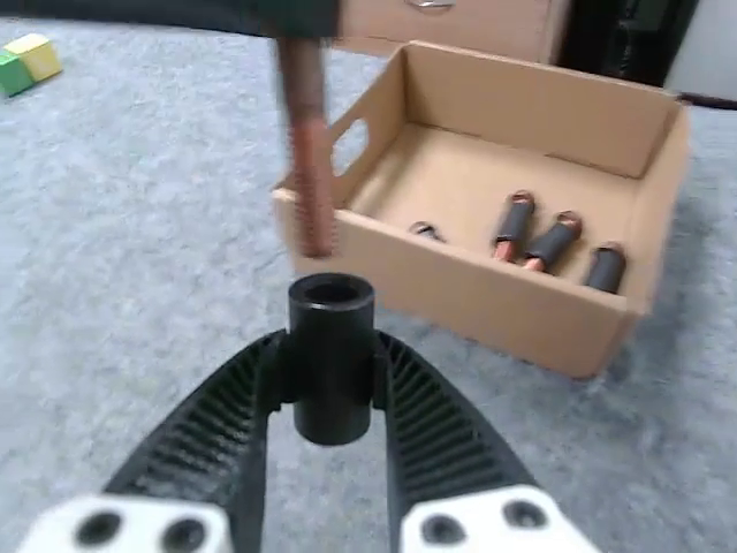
Work out how far the surface at (x=601, y=222) is from the camera's viewpoint. No need to be exact.
Answer:
The camera is separated from the surface at (x=601, y=222) by 336 mm.
depth check: the surface at (x=509, y=418) vs the black sleeve at (x=332, y=386), which is farther
Answer:
From the camera's viewpoint, the farther of the surface at (x=509, y=418) and the black sleeve at (x=332, y=386) is the surface at (x=509, y=418).
What's the camera's distance to the surface at (x=144, y=294)? No need to be exact.
Answer:
Measured from the camera, the surface at (x=144, y=294) is 340 mm away.
Along the viewing direction, how far away is the surface at (x=222, y=504)? No need to be exact.
Answer:
From the viewpoint of this photo, the surface at (x=222, y=504) is 81 mm away.
